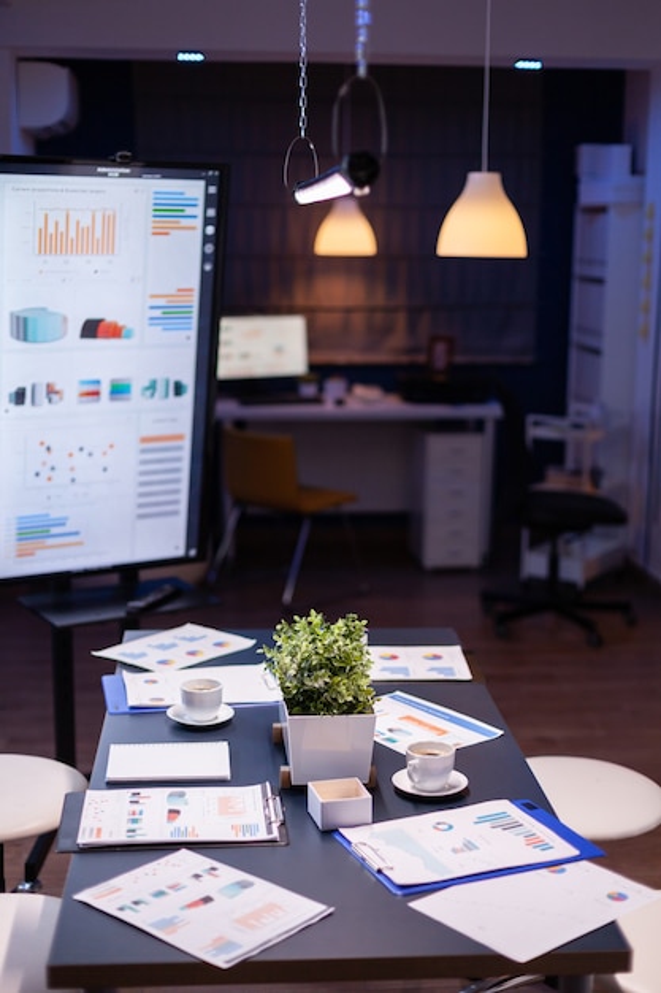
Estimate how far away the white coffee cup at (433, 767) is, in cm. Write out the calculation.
Edges: (430, 741), (430, 792)
Actual size ~ 8.9 cm
Size in the image = 792 - 741 = 51 px
Focal length ~ 1370 px
Depth = focal length * actual size / size in the image = 1370 * 8.9 / 51 = 239.1 cm
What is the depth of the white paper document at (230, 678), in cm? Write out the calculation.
Edges: (124, 690), (276, 683)
Actual size ~ 32.8 cm
Size in the image = sqrt((276 - 124)**2 + (690 - 683)**2) = 152 px
Depth = focal length * actual size / size in the image = 1370 * 32.8 / 152 = 295.6 cm
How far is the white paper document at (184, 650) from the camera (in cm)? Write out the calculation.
Edges: (100, 658), (248, 637)
Actual size ~ 35.3 cm
Size in the image = sqrt((248 - 100)**2 + (658 - 637)**2) = 149 px
Depth = focal length * actual size / size in the image = 1370 * 35.3 / 149 = 324.6 cm
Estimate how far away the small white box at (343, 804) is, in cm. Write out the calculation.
Edges: (307, 804), (372, 804)
Actual size ~ 10.9 cm
Size in the image = 372 - 307 = 65 px
Depth = focal length * actual size / size in the image = 1370 * 10.9 / 65 = 229.7 cm
